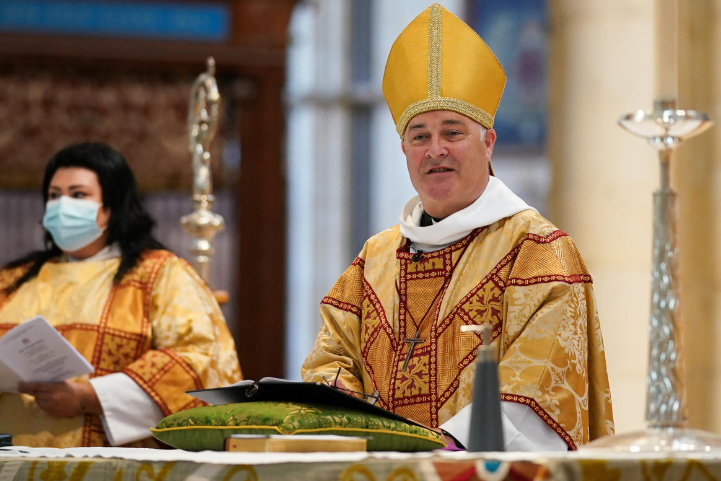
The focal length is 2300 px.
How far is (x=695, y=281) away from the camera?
882cm

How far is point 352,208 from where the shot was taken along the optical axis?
23.7m

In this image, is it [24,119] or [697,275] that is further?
[24,119]

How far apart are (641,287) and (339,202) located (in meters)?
14.2

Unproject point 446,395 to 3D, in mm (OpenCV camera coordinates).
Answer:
(236, 422, 6285)

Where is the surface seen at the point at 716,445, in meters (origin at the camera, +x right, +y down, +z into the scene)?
(0.63, 0.36, 4.08)

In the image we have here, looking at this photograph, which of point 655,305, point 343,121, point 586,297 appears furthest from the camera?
point 343,121

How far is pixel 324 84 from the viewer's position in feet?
77.9

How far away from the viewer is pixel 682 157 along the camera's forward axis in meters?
8.86

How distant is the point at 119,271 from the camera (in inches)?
346

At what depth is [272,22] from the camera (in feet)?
61.9

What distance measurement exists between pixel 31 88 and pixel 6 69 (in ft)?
0.84

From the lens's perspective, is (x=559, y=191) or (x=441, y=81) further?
(x=559, y=191)

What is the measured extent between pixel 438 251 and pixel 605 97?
3146 millimetres

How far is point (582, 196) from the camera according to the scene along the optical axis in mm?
9748

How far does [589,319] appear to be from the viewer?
6178 mm

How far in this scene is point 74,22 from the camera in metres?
18.6

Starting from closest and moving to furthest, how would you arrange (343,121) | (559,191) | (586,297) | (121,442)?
(586,297) < (121,442) < (559,191) < (343,121)

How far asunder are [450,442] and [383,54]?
1834 cm

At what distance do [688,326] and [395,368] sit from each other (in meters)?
2.61

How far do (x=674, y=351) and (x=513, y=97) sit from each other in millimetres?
20167

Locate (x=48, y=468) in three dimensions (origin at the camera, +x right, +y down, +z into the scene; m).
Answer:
(-0.58, 0.42, 4.28)

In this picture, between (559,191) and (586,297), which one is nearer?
(586,297)
